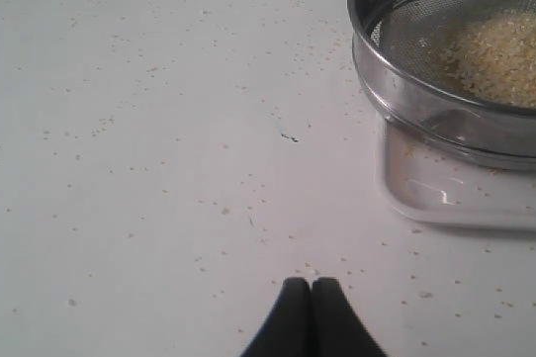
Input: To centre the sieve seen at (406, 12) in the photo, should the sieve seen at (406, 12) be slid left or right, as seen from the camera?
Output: left
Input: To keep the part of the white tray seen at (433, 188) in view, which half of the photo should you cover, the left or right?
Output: left
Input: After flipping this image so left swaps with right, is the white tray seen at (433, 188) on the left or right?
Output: left
